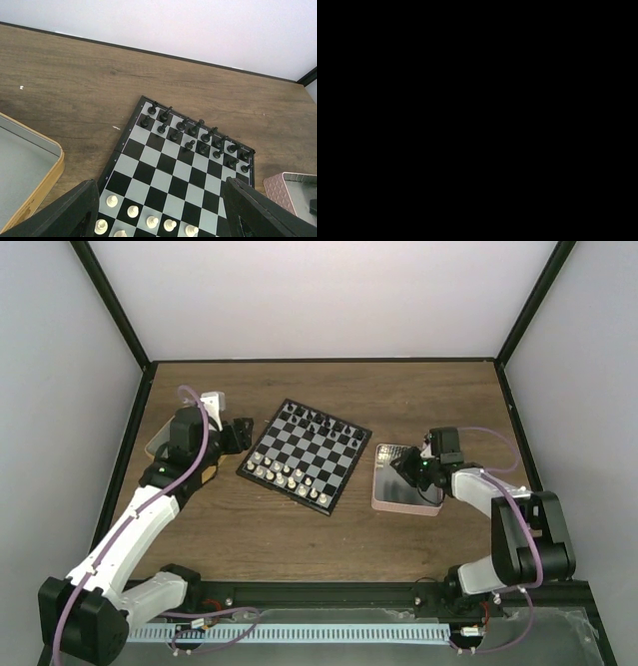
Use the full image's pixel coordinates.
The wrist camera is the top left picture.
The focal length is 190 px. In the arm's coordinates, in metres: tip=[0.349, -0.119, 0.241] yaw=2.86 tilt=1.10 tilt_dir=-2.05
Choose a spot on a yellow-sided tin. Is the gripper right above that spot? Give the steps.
Yellow-sided tin: pixel (35, 173)
Spot straight below the gripper: (107, 233)
Offset right in the picture ~ -0.112 m
Offset up in the picture ~ 0.076 m
Picture right, in the arm's axes = (cos(yaw), sin(yaw)) = (cos(2.86), sin(2.86)) = (-0.961, 0.278)
Picture up, in the arm's axes = (-sin(yaw), cos(yaw)) = (-0.278, -0.961)
Move = offset right * picture right + offset up * picture up = -0.112 * (-0.961, 0.278) + 0.076 * (-0.278, -0.961) = (0.087, -0.104) m
Target = tip + move = (0.349, -0.119) + (0.087, -0.104) = (0.436, -0.223) m
Length of the move = sqrt(0.087**2 + (-0.104)**2) = 0.136 m
Lined up (within 0.02 m)? 0.136 >= 0.02, so no
